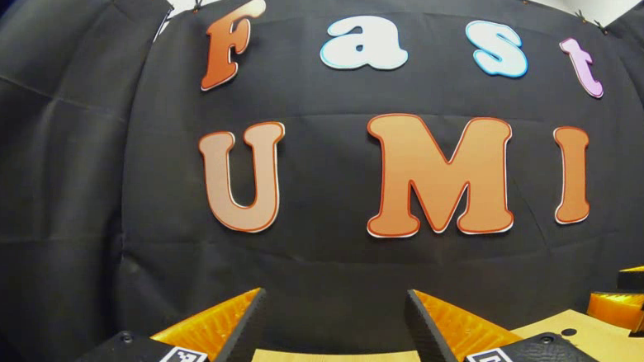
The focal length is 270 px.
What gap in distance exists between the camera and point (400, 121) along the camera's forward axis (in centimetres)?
50.8

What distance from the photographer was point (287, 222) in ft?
1.843

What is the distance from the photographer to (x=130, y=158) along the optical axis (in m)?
0.657

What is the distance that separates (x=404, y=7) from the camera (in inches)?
20.79

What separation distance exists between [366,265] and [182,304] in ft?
1.642

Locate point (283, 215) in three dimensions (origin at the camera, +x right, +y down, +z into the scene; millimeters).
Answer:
(-84, 85, 565)

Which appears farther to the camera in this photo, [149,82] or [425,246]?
[149,82]

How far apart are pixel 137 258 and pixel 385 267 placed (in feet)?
2.181

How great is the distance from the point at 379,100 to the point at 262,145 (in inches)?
10.90

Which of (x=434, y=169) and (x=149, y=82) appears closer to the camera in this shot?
(x=434, y=169)

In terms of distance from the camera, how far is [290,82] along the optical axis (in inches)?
22.61

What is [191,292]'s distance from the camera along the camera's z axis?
1.871 feet

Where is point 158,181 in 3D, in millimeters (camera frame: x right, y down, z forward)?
(-440, 1, 612)

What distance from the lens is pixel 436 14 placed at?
0.508 metres

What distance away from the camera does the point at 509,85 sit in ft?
1.496

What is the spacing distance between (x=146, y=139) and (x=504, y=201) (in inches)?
36.48

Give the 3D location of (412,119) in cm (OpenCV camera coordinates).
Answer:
(18.3, -14.4, 50.3)

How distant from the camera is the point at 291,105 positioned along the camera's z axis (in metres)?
0.569

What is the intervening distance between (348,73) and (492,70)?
34.3 centimetres

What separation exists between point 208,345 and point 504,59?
73.8cm

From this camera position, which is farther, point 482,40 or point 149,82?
point 149,82
